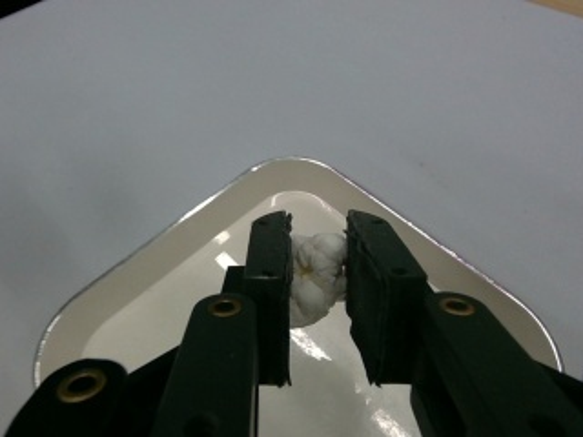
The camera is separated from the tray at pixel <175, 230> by 17.8 cm.
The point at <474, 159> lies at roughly 20.7 cm from the camera.
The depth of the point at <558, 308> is 15.8 cm.
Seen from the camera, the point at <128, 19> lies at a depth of 33.5 cm.
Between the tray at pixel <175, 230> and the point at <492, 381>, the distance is 14.9 cm.
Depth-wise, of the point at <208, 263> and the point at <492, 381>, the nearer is the point at <492, 381>.
